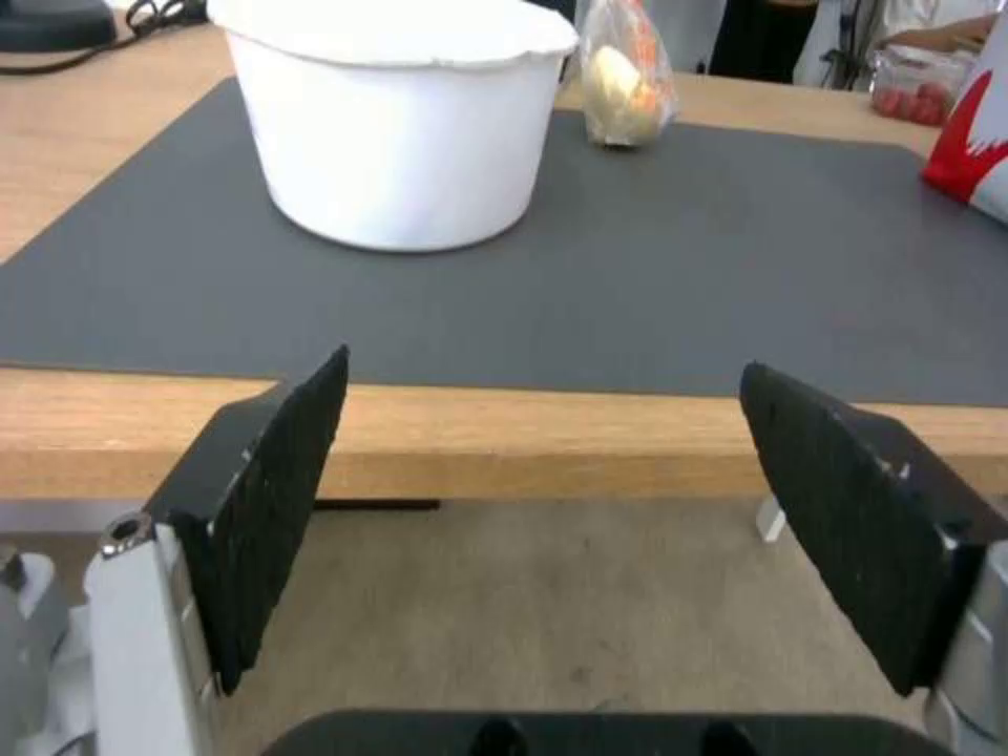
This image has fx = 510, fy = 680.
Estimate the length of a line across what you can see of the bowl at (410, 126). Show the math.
Physical span ≈ 17.8 cm
Edge pixels: (250, 126), (547, 126)
Apparent span = 547 − 250 = 297 px
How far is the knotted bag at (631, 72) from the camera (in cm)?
48.2
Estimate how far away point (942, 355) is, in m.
0.304
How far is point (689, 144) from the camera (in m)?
0.536
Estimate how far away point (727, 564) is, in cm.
120.8
